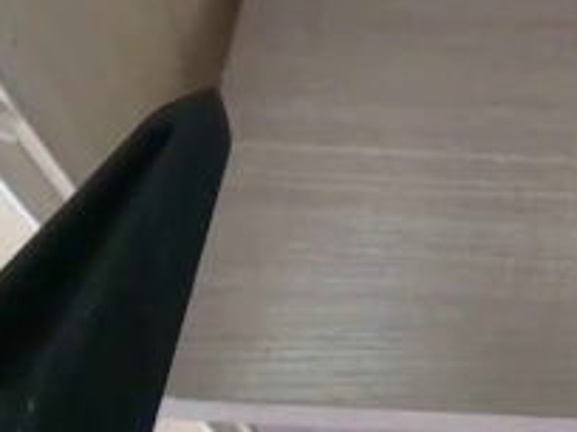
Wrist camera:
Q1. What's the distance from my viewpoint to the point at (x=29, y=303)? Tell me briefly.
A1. 4.0 in.

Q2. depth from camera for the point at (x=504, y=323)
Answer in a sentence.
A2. Its depth is about 15.7 in.

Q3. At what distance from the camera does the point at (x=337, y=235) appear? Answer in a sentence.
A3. That's 17.1 in.

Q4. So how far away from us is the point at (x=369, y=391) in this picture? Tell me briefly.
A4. Close to 15.6 in.

